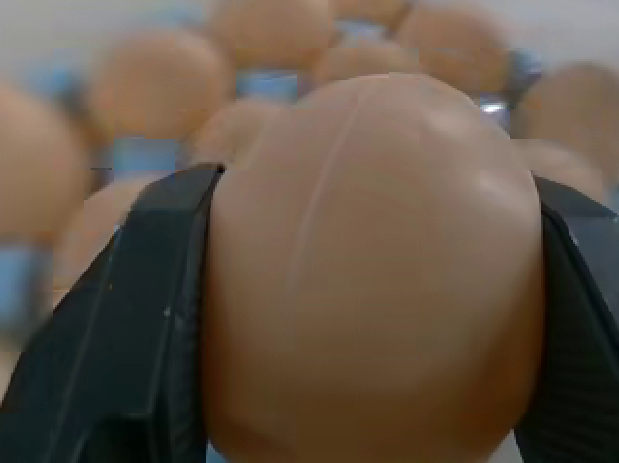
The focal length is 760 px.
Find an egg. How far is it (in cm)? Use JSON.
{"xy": [370, 347], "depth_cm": 7.1}
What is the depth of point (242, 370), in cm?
7.4
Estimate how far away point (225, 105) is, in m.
0.206
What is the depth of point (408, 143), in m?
0.077
